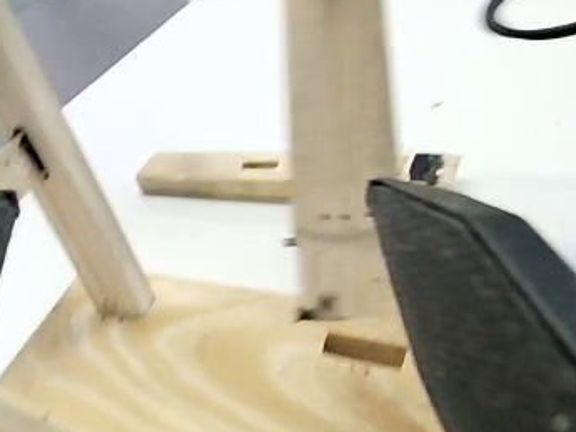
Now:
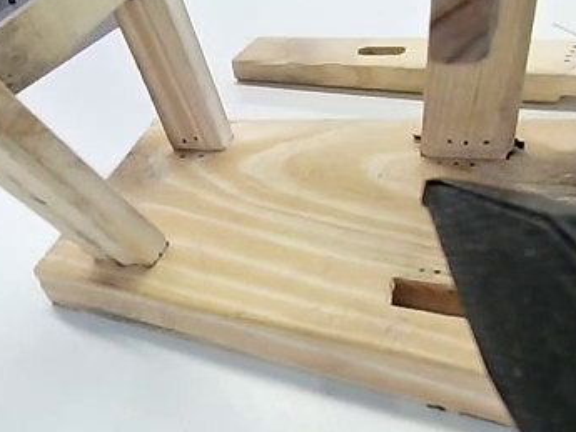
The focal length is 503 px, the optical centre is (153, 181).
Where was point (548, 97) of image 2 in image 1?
hidden
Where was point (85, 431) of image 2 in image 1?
out of view
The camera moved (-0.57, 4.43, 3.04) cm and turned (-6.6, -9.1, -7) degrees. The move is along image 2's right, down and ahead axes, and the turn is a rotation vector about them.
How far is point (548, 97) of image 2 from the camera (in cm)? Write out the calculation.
Same point in image 1: hidden, so can't triangulate
Depth ≈ 26.3 cm
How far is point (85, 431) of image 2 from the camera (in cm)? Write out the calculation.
Same point in image 1: out of view, so can't triangulate
Depth ≈ 20.9 cm
